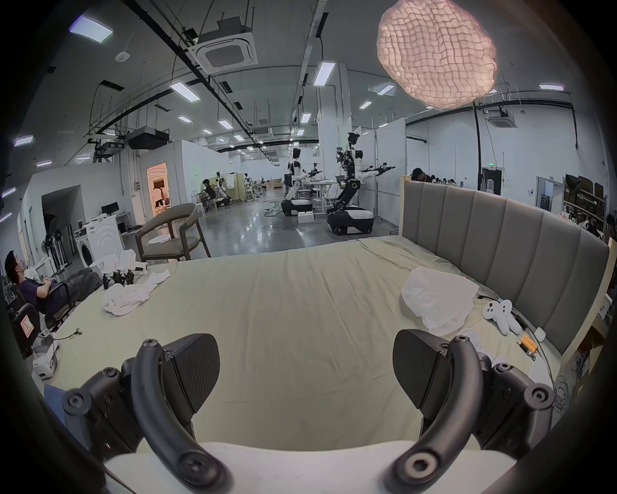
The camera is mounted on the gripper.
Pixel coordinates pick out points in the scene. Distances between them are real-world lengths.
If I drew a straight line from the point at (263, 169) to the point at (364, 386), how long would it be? 772.7 cm.
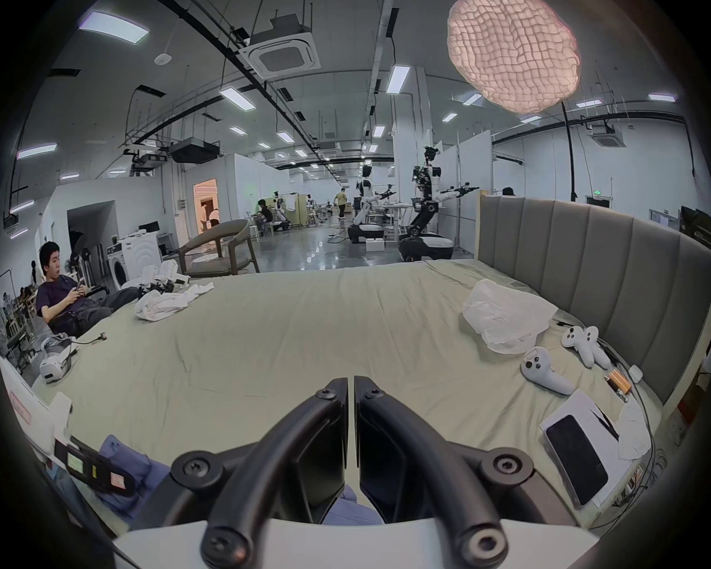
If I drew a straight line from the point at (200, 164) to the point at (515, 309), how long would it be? 880.9 cm.
